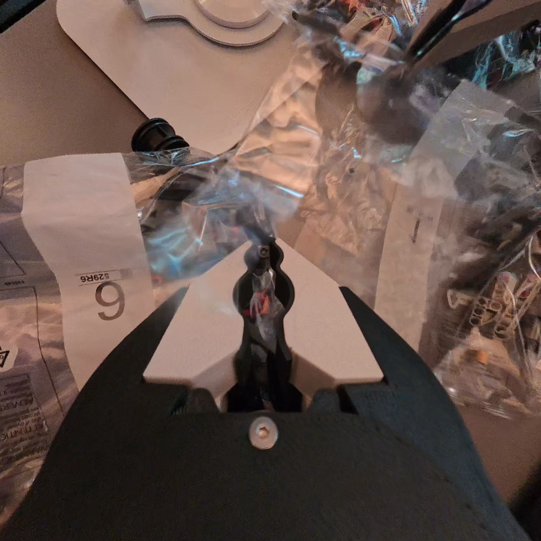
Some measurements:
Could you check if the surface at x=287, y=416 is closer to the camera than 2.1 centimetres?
No.
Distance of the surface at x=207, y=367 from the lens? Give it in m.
The depth is 0.066 metres.
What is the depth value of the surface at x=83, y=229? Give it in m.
About 0.104 metres from the camera.
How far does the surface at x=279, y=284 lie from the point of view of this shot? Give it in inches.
I'd estimate 4.1 inches.
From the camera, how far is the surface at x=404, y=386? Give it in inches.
I'd say 2.5 inches.
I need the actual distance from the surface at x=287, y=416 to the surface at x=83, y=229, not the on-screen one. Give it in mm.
approx 112 millimetres
